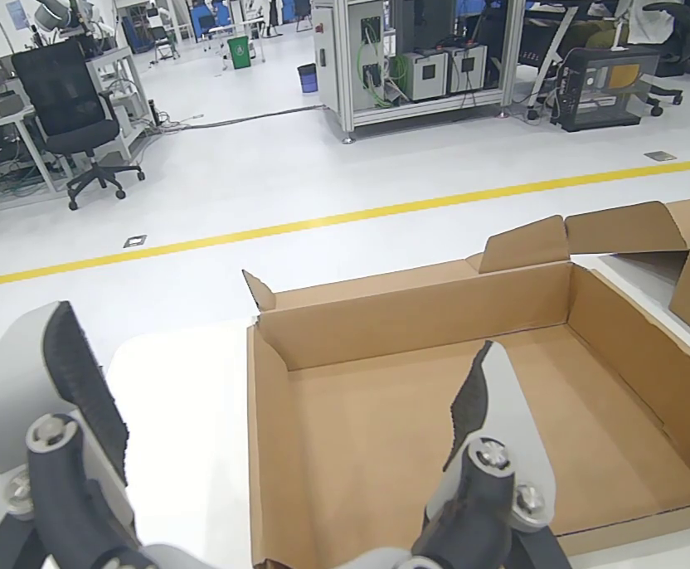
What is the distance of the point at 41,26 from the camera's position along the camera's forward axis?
2.826m

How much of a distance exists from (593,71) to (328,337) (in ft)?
10.286

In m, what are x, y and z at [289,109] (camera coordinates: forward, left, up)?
(4.088, 0.562, 1.754)

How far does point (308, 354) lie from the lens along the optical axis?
0.397 metres

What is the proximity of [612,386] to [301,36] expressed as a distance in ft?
23.736

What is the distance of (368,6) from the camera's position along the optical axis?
2.795 meters

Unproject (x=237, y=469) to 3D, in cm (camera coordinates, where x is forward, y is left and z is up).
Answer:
(32.3, 9.2, -16.1)

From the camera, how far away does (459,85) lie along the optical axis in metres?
3.099

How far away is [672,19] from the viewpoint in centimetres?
295.1

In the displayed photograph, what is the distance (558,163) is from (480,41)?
1.425 metres

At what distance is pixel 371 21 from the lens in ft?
9.366

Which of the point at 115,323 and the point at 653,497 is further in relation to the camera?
the point at 115,323

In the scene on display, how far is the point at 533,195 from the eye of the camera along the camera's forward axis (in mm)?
2238

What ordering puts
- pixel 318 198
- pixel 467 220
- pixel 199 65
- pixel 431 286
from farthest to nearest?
pixel 199 65 → pixel 318 198 → pixel 467 220 → pixel 431 286

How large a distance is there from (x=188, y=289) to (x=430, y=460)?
1689mm

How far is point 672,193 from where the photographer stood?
7.079ft

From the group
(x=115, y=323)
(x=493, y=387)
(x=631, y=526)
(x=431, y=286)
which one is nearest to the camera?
(x=493, y=387)

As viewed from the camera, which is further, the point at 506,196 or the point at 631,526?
the point at 506,196

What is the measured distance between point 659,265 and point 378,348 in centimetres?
34.7

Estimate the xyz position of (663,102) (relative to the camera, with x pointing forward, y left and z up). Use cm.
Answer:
(323.4, -229.9, 131.7)

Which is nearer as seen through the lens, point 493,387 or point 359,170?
point 493,387

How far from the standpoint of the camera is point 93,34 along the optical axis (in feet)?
10.552

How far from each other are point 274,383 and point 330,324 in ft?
0.276
